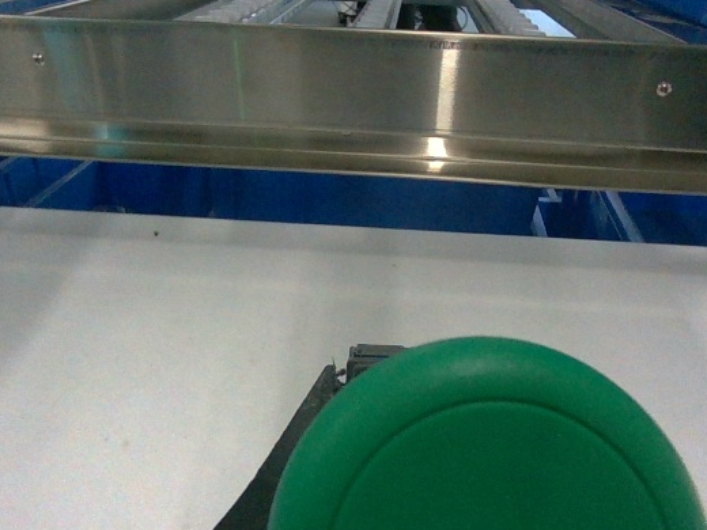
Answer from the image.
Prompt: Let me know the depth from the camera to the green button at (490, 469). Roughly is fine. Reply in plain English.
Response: It's roughly 62 mm from the lens.

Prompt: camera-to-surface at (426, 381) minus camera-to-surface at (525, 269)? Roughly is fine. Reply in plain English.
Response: That's about -376 mm.

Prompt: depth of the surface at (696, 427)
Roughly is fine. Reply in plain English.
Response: The camera is 333 mm from the surface at (696, 427).

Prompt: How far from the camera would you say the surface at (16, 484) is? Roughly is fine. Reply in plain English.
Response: Depth: 307 mm.

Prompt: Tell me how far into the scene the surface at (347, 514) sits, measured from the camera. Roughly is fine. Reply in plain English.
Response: Roughly 63 mm.

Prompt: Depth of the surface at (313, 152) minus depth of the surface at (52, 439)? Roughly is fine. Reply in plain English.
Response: It's 64 mm deeper.

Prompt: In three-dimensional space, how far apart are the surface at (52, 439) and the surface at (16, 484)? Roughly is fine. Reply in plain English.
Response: My estimate is 29 mm.

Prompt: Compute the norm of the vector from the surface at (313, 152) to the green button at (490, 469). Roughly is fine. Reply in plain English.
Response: Estimated: 349 mm.

